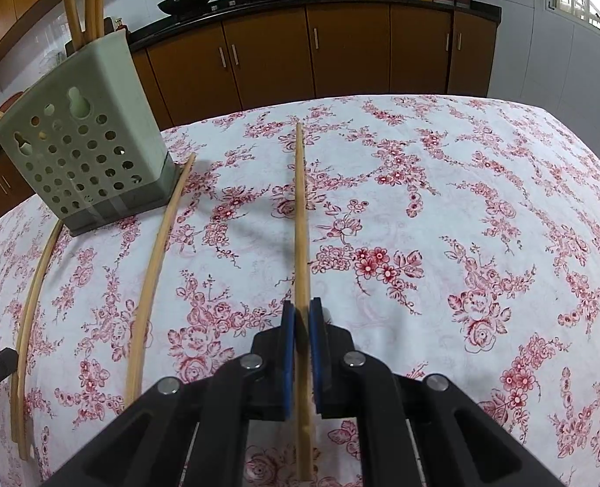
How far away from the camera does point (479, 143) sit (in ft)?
0.71

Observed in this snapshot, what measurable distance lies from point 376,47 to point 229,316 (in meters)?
1.42

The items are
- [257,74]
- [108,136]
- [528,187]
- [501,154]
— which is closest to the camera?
[108,136]

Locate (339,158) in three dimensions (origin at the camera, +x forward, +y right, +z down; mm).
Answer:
(210, 32, -69)

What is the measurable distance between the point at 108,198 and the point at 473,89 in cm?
187.1

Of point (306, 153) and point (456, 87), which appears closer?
point (306, 153)

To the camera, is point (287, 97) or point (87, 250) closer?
point (87, 250)

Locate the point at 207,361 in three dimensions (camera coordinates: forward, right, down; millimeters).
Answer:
(120, -46, 59)

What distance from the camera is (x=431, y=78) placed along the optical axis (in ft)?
3.86

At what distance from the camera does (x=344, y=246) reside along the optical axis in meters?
0.15

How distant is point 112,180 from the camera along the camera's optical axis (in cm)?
16.9

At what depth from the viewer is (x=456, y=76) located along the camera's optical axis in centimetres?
114.9

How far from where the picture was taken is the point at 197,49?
3.038ft

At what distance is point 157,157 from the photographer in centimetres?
18.5

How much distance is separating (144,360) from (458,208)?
0.722 feet

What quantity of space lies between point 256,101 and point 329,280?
1321 mm

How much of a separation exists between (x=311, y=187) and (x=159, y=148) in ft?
0.43

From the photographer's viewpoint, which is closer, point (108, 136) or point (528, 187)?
point (108, 136)

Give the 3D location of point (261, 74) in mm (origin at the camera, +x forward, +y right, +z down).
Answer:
(1098, -188, -814)

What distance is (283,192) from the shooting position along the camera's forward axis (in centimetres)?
19.0

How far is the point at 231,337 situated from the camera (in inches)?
4.99

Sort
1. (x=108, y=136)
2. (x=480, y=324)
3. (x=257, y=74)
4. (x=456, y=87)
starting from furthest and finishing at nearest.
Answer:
(x=456, y=87) > (x=257, y=74) > (x=108, y=136) > (x=480, y=324)

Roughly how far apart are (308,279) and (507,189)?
182mm
